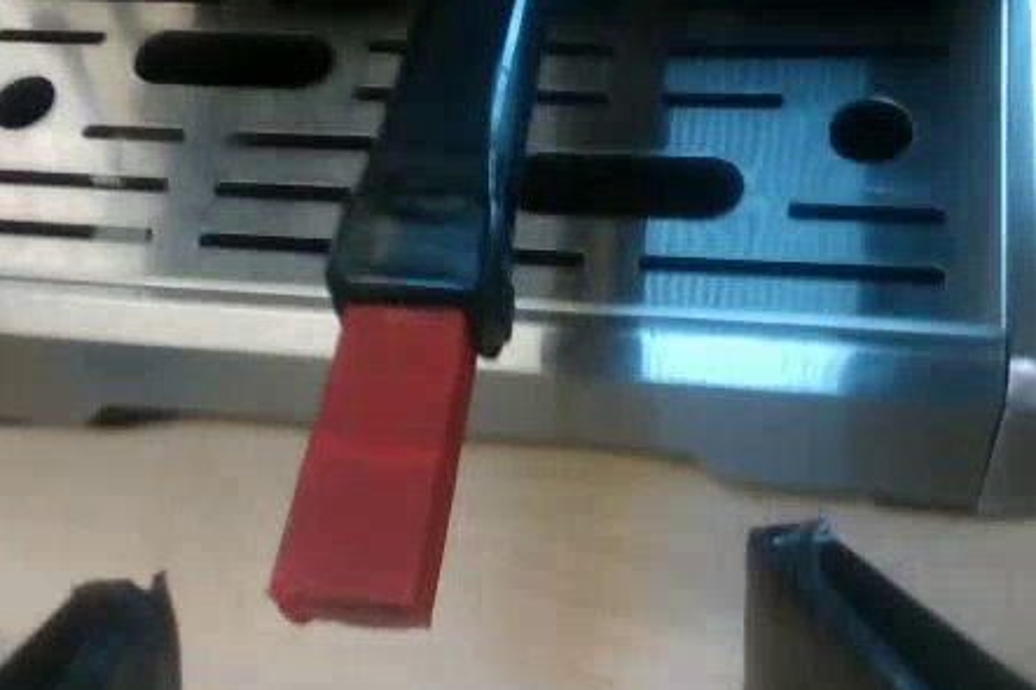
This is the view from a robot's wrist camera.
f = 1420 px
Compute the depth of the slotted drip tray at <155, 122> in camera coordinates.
The slotted drip tray at <155, 122> sits about 14.9in away.

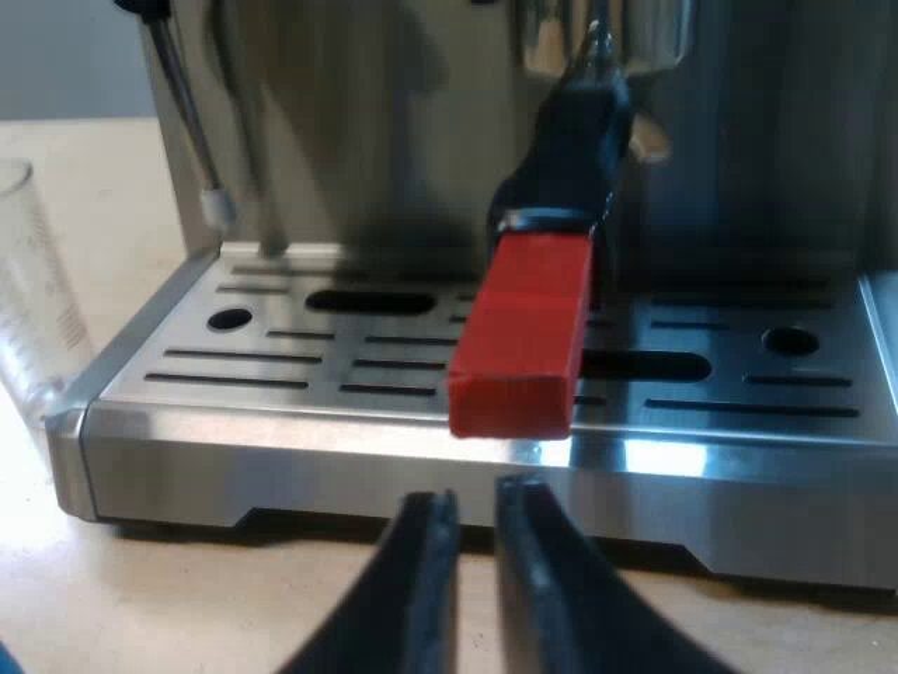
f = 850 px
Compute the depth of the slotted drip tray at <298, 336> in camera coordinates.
The slotted drip tray at <298, 336> sits about 13.5in away.

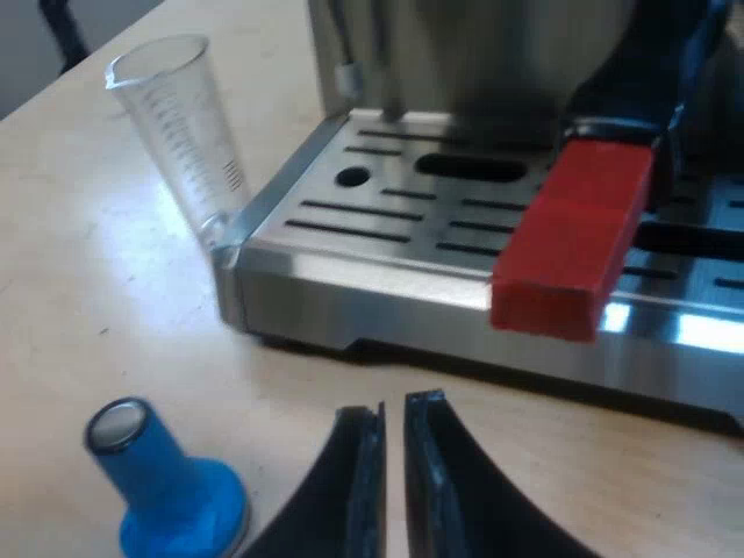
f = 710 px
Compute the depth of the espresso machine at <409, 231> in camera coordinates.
The espresso machine at <409, 231> sits about 12.5in away.

